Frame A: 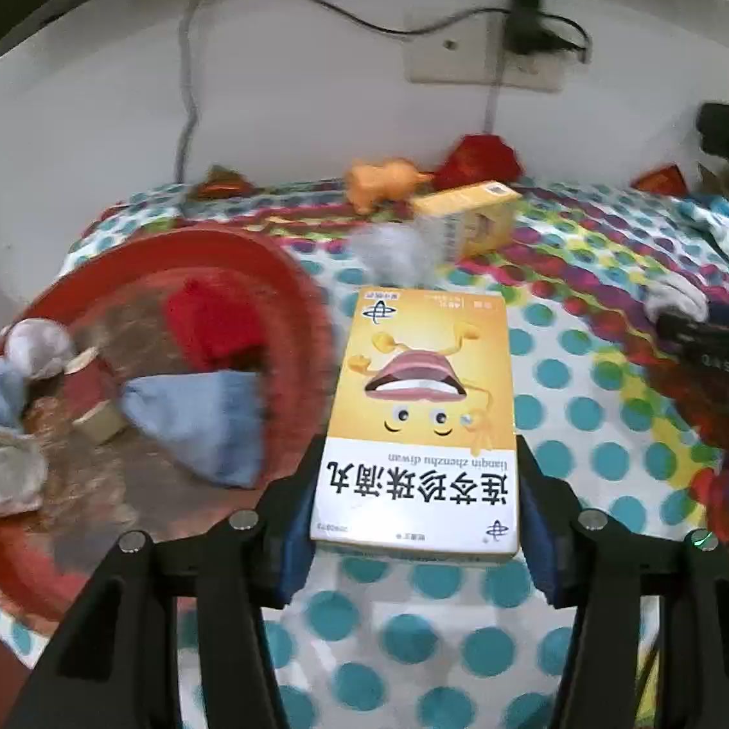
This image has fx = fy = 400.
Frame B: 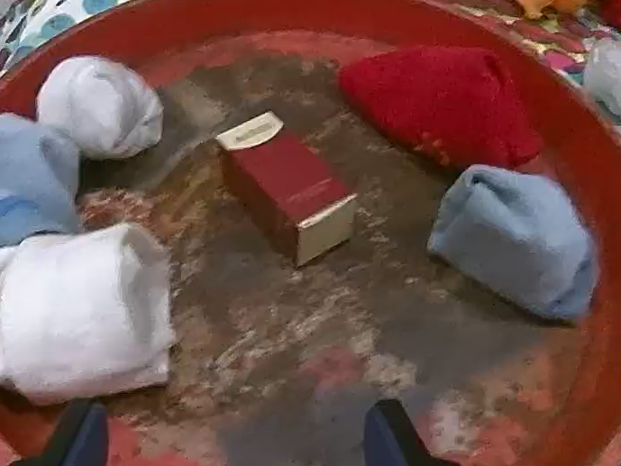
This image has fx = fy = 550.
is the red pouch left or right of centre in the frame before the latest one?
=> left
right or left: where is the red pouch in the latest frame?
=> right
